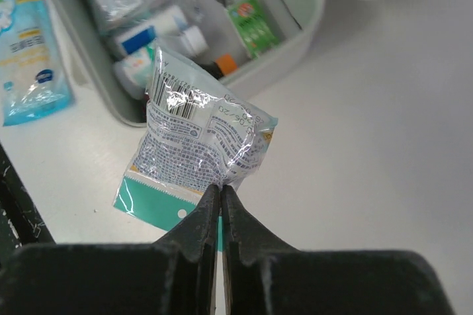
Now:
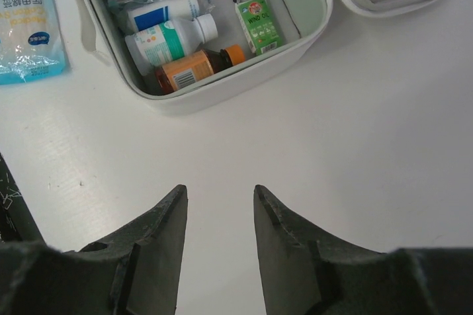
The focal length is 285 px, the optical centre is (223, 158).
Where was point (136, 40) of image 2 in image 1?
[124, 66]
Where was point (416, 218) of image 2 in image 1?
[465, 225]
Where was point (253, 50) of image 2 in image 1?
[249, 55]
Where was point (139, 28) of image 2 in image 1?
[128, 52]
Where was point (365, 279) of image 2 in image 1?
on the gripper
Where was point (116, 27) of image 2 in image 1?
[108, 54]
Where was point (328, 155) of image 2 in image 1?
[346, 160]
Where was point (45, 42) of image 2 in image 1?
[50, 78]
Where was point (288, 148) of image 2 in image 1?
[299, 157]
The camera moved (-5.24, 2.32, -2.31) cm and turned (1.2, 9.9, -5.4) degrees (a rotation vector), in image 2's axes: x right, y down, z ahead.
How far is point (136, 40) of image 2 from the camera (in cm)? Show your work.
Match in image 1: (124, 66)
Lens distortion: small
Without the rotation = (124, 66) rotated by (-1.2, -9.9, 5.4) degrees = (76, 54)
Shift in x = 76 - 136 = -60 px
Pixels from centre = 76 - 223 = -147 px
Depth = (focal length * move right - pixels from centre * move ahead) / shift = (285 * (-5.24) - (-147) * (-2.31)) / (-60) = (-1493.4 - 339.57) / (-60) = -1832.97 / (-60) = 30.5 cm
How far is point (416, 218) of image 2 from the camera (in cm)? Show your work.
Match in image 1: (465, 225)
Lens distortion: small
Without the rotation = (465, 225) rotated by (-1.2, -9.9, 5.4) degrees = (385, 241)
Shift in x = 385 - 416 = -31 px
Pixels from centre = 385 - 223 = 162 px
Depth = (focal length * move right - pixels from centre * move ahead) / shift = (285 * (-5.24) - 162 * (-2.31)) / (-31) = (-1493.4 - (-374.22)) / (-31) = -1119.18 / (-31) = 36.1 cm
